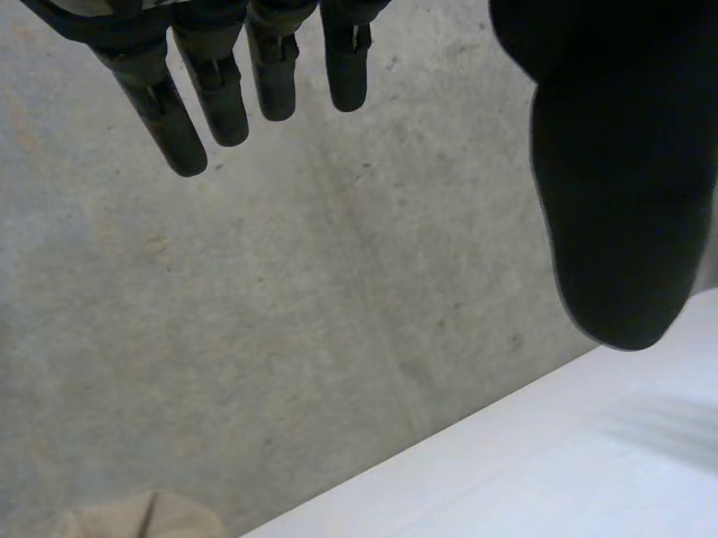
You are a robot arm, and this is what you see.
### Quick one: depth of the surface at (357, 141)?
68.3 cm

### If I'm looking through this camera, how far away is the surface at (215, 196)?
62.2 cm

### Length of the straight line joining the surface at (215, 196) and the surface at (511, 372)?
53.7 cm

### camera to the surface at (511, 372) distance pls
72.3 cm

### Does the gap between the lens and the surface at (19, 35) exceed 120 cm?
No

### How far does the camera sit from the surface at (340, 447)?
64.2 cm

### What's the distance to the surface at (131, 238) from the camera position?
59.0 cm

